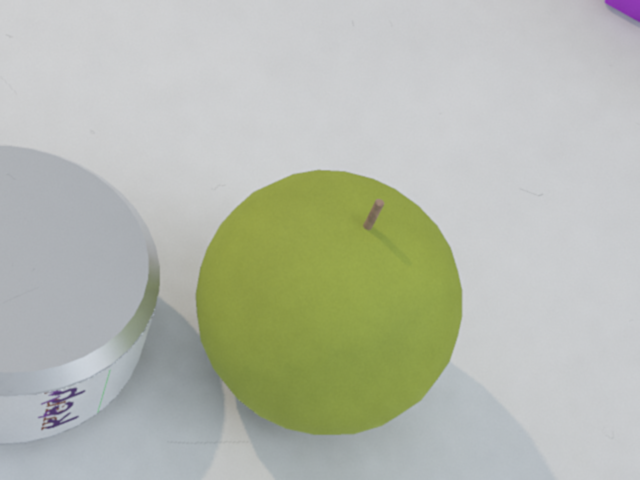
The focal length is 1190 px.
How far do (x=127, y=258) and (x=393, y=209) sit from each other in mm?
76

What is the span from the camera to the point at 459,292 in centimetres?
33.4

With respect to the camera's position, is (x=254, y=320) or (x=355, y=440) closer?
(x=254, y=320)

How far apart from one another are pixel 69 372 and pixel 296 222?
0.233 feet

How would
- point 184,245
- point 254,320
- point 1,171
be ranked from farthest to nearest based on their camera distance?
point 184,245, point 1,171, point 254,320

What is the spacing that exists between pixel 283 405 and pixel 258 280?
0.036 metres

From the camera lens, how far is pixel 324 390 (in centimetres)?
31.3

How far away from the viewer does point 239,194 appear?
0.407m

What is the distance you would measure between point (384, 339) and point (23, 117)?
163 mm

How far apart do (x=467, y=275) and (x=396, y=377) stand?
10.7 centimetres

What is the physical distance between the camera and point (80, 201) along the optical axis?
34.1 cm

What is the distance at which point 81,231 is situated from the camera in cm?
33.4

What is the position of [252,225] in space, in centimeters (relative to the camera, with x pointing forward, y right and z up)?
(32.1, -1.8, 0.4)

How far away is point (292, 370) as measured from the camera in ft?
1.019

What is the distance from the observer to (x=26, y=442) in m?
0.324

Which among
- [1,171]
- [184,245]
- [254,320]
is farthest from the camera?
[184,245]

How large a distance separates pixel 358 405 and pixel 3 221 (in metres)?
0.110

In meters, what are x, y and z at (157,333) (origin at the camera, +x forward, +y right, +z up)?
(0.363, -0.050, -0.029)

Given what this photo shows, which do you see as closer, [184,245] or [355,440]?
[355,440]

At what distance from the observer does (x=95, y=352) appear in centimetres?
31.2

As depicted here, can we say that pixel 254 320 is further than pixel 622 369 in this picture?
No

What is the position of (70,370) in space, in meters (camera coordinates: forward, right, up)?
(0.308, -0.065, -0.034)

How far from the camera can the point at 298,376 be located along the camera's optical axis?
31.1cm
